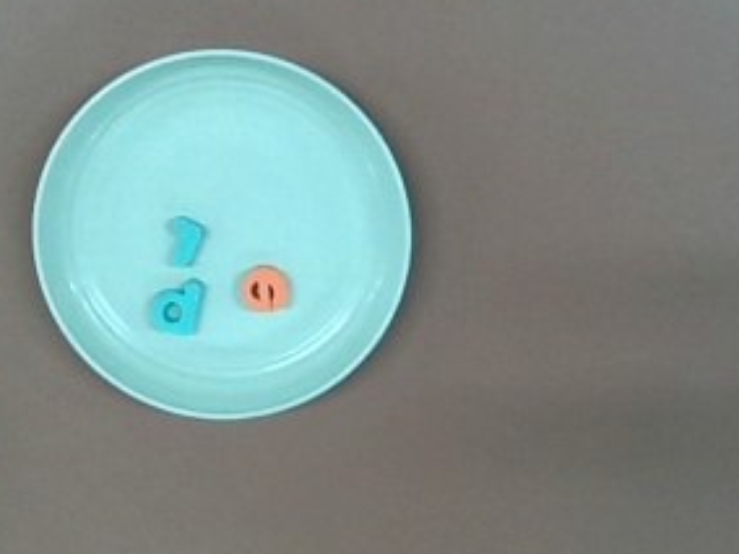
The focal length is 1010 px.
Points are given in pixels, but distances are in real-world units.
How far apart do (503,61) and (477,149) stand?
4.8 centimetres

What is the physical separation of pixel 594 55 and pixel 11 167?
0.32 m

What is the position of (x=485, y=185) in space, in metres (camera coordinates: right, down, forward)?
(0.062, -0.050, 0.551)

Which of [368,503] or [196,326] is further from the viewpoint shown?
[368,503]

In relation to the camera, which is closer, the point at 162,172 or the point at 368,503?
the point at 162,172

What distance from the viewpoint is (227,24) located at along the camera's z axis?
52.3 cm

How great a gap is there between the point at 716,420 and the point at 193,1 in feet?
1.23

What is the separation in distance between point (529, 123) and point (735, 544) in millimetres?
282

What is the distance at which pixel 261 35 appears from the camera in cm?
52.5

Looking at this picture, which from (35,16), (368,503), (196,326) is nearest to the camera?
(35,16)

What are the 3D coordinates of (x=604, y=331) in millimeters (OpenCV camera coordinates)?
(131, 30, 575)

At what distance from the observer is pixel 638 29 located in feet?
1.76

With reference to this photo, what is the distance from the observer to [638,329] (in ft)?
1.89

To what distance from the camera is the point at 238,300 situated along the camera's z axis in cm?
55.2

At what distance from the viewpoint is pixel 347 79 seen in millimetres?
533

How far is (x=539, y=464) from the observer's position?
59.2 cm

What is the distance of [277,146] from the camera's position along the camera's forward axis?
53.3 cm

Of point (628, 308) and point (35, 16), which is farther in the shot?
point (628, 308)

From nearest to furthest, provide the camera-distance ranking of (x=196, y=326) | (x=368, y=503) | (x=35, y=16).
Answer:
(x=35, y=16) < (x=196, y=326) < (x=368, y=503)

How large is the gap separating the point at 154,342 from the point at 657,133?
29.5 cm

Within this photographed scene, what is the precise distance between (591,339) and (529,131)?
0.405 ft

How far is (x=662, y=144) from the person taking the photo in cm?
55.2

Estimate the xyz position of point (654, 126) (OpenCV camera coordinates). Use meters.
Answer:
(0.152, -0.081, 0.549)
